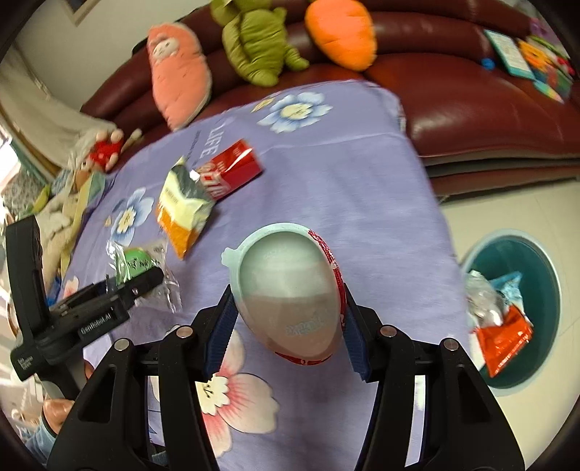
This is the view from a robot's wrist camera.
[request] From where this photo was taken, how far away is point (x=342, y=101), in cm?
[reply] 35.6
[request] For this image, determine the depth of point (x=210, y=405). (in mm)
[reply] 174
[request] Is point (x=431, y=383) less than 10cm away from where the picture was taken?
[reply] Yes
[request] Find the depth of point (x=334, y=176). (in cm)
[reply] 26.7
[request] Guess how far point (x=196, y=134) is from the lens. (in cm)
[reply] 46.7
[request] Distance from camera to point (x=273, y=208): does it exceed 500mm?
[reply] No
